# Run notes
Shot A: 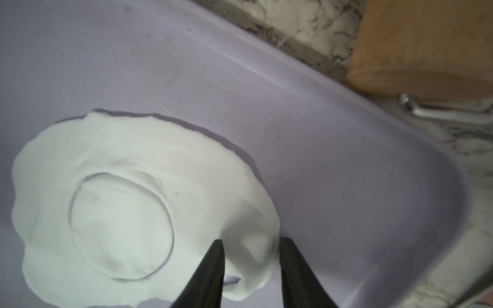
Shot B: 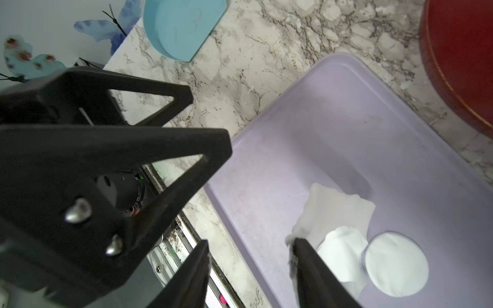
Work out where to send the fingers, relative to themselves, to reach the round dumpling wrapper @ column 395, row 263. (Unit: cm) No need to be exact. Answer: Right: 17 cm, down: 11 cm and forward: 6 cm
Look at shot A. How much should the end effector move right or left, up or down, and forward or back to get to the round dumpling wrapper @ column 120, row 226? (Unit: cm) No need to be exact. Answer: Left: 8 cm, up: 1 cm and forward: 1 cm
